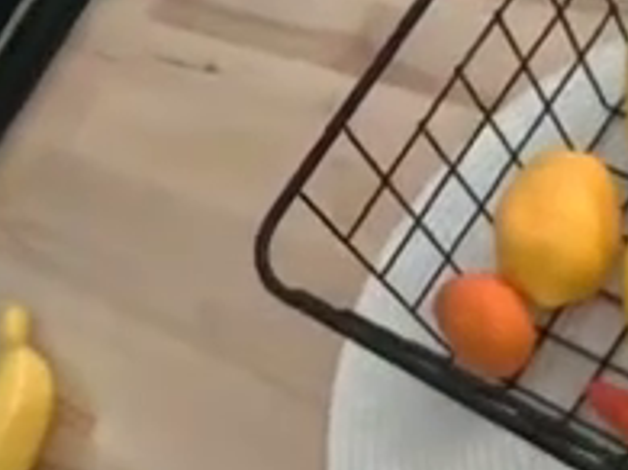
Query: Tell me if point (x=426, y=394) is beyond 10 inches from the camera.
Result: yes
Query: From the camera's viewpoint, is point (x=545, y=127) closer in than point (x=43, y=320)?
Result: yes
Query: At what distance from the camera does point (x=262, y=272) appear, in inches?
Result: 13.5 inches
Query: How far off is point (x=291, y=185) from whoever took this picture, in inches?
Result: 14.2 inches
